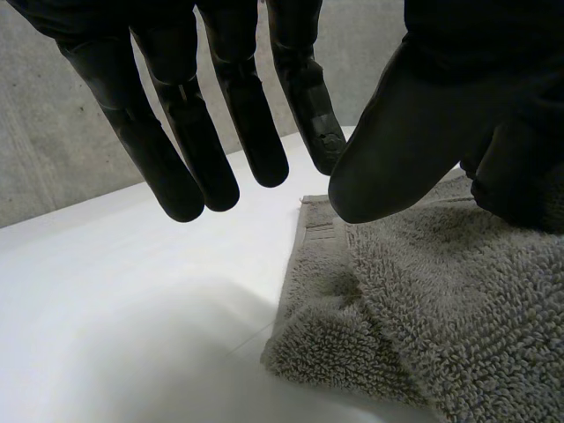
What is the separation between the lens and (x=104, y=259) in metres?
0.358

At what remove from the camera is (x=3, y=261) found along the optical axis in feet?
1.328

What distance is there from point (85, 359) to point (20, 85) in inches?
20.24

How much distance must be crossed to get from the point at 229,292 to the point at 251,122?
0.156 meters

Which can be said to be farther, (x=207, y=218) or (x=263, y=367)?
(x=207, y=218)

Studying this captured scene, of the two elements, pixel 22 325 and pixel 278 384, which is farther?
pixel 22 325

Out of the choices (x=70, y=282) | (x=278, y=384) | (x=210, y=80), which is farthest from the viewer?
(x=210, y=80)

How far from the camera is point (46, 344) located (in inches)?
9.37

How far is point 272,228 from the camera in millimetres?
359

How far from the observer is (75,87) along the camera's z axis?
0.579 metres

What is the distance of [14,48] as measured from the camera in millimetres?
519

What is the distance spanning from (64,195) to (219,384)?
555mm

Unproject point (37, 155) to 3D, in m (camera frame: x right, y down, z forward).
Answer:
(-0.400, -0.096, 0.559)

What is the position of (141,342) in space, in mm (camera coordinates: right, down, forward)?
(-91, 82, 221)

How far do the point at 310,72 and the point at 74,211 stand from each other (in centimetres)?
54.7

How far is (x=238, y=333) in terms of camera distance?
0.213 metres

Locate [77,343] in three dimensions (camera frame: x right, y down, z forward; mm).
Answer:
(-139, 87, 232)

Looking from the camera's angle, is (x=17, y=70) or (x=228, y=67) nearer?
(x=228, y=67)

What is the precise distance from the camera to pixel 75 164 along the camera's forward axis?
0.597 m

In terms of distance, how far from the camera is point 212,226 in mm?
390

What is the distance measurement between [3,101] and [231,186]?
0.574 meters

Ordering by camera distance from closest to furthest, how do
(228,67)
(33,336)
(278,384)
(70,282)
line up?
(228,67) < (278,384) < (33,336) < (70,282)

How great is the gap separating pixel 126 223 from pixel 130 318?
0.780 feet
